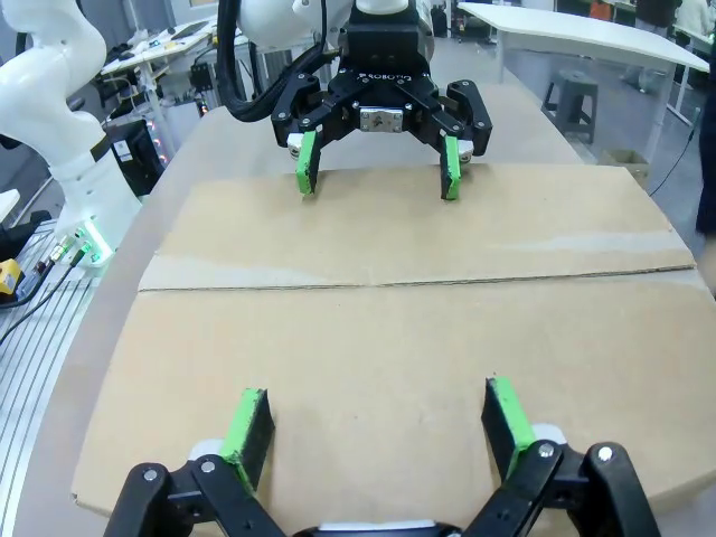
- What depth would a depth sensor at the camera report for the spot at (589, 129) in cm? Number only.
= 199.6
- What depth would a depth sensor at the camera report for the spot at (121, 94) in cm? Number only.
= 284.5
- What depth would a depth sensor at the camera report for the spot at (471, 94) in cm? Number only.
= 26.6
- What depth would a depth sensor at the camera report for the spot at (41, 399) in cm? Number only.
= 43.7
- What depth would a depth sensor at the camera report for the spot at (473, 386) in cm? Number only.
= 16.4
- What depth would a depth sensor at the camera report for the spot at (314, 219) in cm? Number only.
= 24.7
